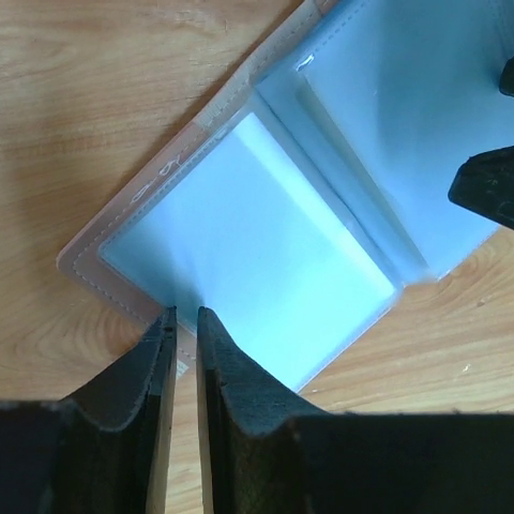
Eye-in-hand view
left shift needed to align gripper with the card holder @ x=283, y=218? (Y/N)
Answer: N.
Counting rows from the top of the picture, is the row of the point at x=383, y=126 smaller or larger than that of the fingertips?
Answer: Smaller.
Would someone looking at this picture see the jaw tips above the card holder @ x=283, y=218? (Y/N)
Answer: N.
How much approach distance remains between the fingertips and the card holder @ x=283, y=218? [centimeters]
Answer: 2.2 cm.
